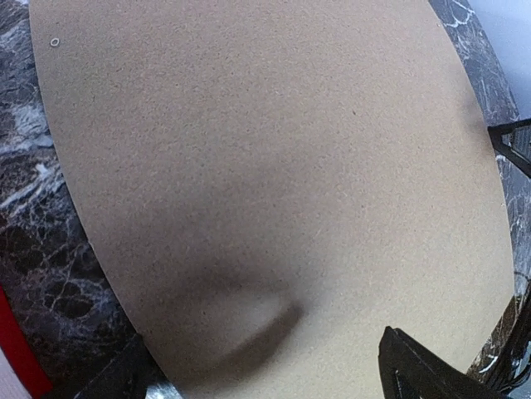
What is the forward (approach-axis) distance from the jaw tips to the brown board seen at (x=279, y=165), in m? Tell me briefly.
0.054 m ahead.
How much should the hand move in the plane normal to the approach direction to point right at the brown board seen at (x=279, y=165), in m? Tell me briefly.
Move 0.006 m to the right and 0.051 m up.
